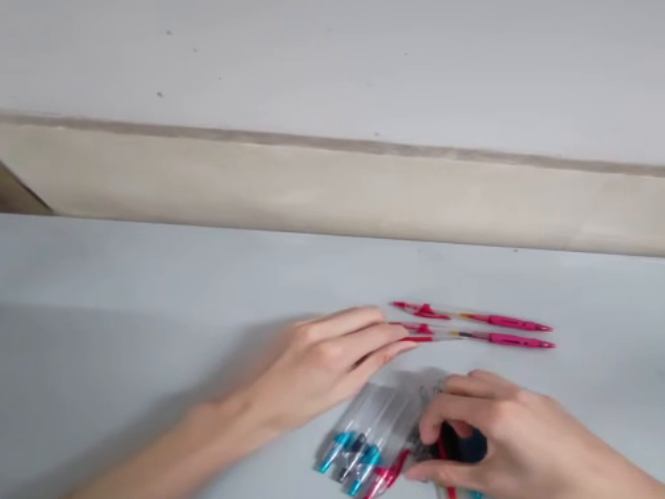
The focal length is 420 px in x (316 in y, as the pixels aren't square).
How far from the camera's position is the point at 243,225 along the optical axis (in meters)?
0.495

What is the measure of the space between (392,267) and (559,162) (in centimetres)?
20.5

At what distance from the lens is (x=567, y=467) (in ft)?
0.631

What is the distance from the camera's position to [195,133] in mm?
418

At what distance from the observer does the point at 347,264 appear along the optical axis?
0.438m

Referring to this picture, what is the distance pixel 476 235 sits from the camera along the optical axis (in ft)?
1.462

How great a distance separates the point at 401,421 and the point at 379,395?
1.19 inches

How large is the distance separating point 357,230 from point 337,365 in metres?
0.252

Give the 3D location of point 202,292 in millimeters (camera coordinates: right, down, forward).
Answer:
(-117, 54, 414)

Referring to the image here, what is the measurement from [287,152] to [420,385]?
11.70 inches

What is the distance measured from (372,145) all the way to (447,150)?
6.9cm

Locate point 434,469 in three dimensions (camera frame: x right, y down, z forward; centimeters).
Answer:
(6.2, 18.0, 23.9)

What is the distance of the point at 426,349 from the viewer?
0.339 metres

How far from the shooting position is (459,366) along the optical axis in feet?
1.086

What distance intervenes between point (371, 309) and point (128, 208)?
0.351 m

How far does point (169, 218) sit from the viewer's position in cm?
51.2

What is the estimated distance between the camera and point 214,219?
1.633 feet

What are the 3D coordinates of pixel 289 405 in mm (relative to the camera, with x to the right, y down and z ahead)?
(-25, 128, 260)
